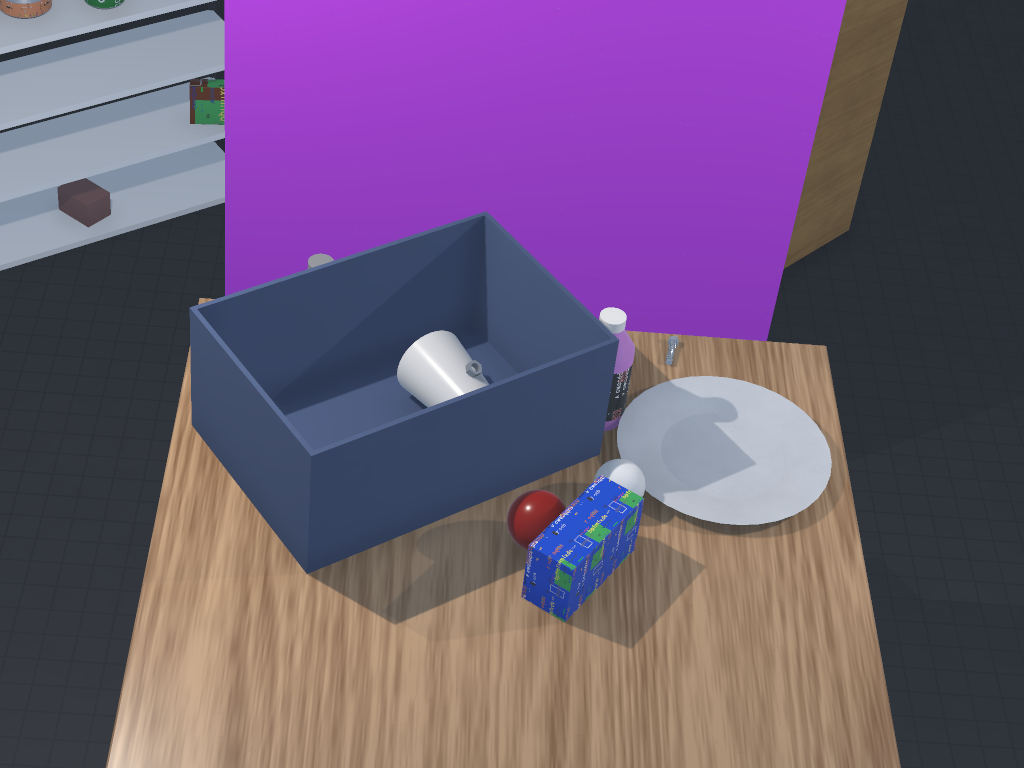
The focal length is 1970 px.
Query: Please tell me the depth of the cup seen at <437, 369> as seen from the camera.
A: 3.50 metres
B: 1.38 metres
C: 5.58 metres
D: 2.20 metres
Result: D
Query: Give me the range from the camera to the box seen at <582, 548>.
A: 0.92 metres
B: 2.01 metres
Result: B
Query: 3 metres — is point <492, 470> closer than that to the camera?
A: Yes
B: No
Result: A
Query: Is the plate seen at <725, 450> out past 1 metre from the camera?
A: Yes
B: No
Result: A
